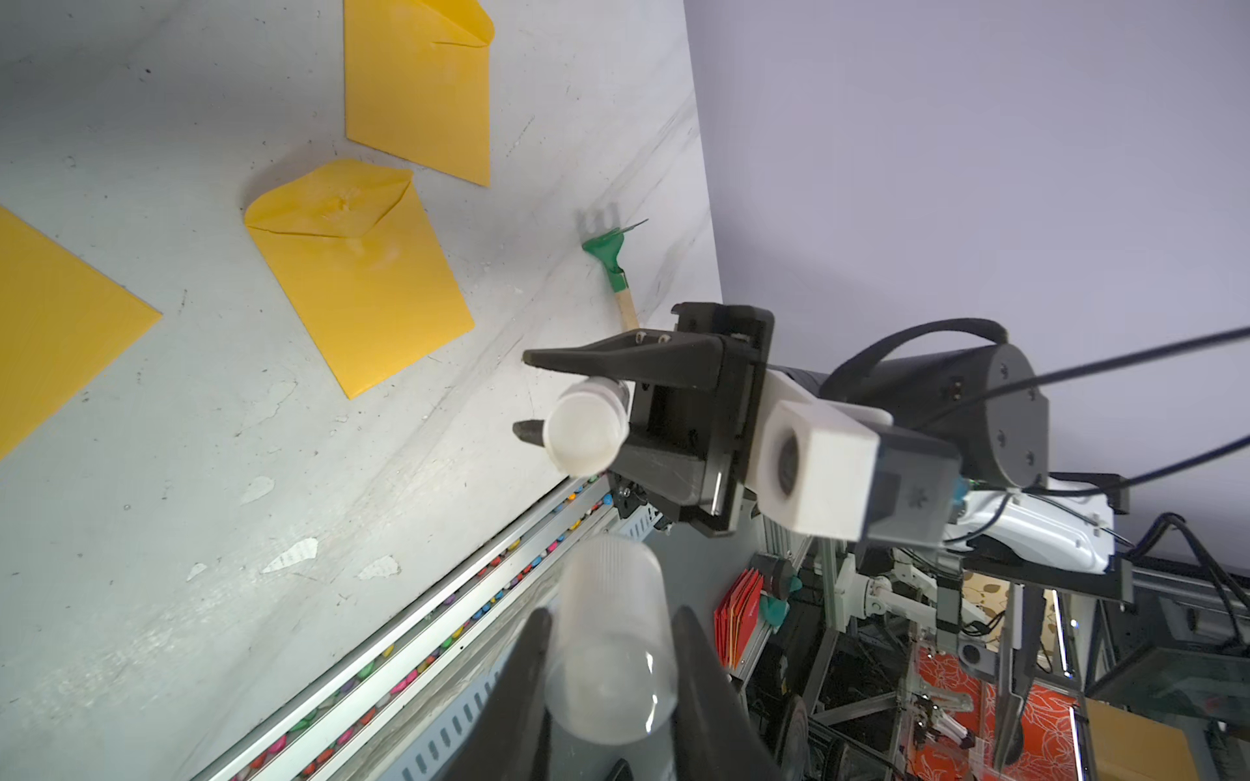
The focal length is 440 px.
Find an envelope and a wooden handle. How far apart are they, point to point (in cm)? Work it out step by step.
Envelope: pixel (340, 232), depth ≈ 28.9 cm
Wooden handle: pixel (622, 297), depth ≈ 49.2 cm
Difference in the image plane ≈ 18.9 cm
Depth difference = 49.2 - 28.9 = 20.3 cm
Distance = √(difference in the image plane² + depth difference²) = √(18.9² + 20.3²) = 27.7 cm
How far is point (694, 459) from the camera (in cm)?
19.1
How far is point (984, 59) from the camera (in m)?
0.492
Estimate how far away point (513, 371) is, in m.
0.402
